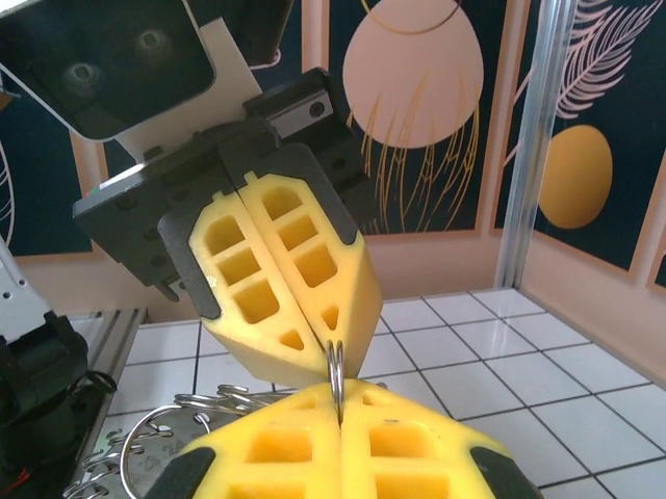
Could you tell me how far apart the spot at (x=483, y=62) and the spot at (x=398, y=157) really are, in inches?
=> The distance of the spot at (x=483, y=62) from the spot at (x=398, y=157) is about 8.7 in.
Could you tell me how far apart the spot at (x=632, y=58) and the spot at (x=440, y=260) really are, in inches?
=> The distance of the spot at (x=632, y=58) from the spot at (x=440, y=260) is about 17.3 in.
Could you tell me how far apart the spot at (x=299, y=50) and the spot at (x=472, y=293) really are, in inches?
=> The distance of the spot at (x=299, y=50) from the spot at (x=472, y=293) is about 21.1 in.
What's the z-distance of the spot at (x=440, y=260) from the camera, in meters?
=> Measured from the camera, the spot at (x=440, y=260) is 0.830 m away.
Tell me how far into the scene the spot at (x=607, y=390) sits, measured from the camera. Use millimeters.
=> In camera coordinates, the spot at (x=607, y=390) has a depth of 536 mm.
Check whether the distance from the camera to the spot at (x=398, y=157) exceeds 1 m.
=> No.
